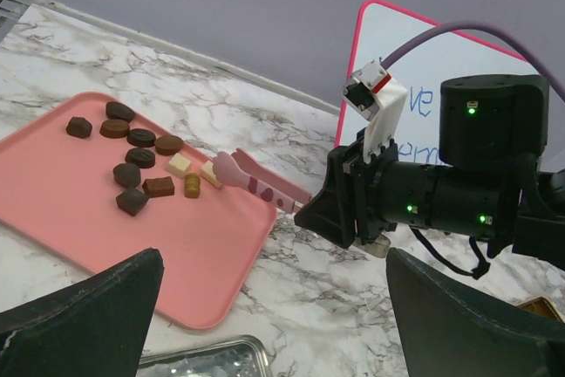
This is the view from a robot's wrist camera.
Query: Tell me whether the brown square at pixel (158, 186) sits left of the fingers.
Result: Yes.
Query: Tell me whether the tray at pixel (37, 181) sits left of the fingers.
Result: Yes.
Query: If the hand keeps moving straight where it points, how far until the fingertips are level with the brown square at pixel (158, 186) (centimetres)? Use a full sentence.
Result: Counting only the direction the gripper points, the brown square at pixel (158, 186) is ahead of the jaw tips by 23.5 centimetres.
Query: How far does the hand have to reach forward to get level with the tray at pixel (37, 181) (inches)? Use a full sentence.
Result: To be level with the tray at pixel (37, 181), the gripper must still advance 8.1 inches.
